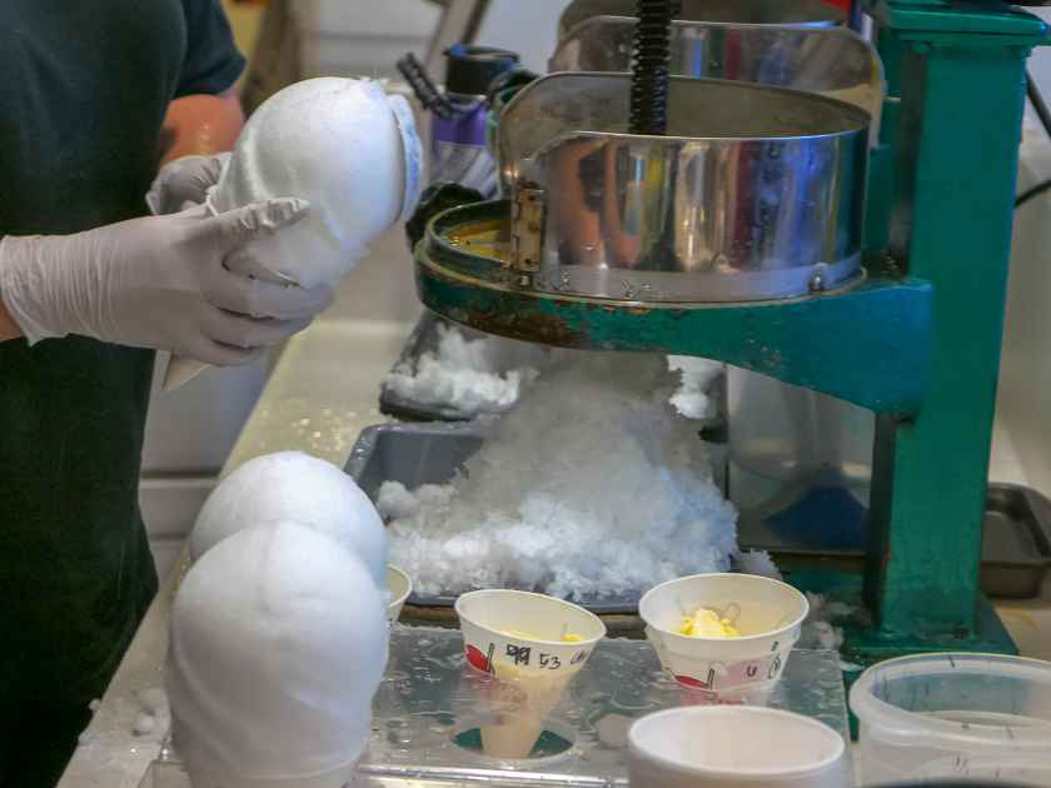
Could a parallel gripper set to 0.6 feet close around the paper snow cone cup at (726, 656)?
yes
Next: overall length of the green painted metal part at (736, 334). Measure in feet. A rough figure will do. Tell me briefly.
Around 1 foot long.
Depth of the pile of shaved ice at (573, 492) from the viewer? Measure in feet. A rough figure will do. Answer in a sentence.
It's 5 feet away.
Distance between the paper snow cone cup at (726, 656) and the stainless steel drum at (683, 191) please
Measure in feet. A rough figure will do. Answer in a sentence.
I get 1 foot.
